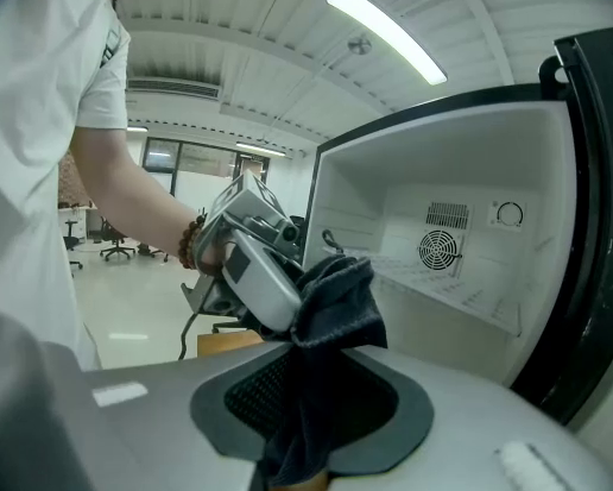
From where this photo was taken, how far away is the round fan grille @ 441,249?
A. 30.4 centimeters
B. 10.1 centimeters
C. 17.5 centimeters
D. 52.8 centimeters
A
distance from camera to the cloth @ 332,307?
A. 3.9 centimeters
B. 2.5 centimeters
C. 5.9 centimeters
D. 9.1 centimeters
D
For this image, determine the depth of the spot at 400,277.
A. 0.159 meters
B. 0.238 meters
B
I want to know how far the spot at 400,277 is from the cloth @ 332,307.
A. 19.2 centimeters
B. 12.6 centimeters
A
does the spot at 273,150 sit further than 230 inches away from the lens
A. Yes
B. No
B
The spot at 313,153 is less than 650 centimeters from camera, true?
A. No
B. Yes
B
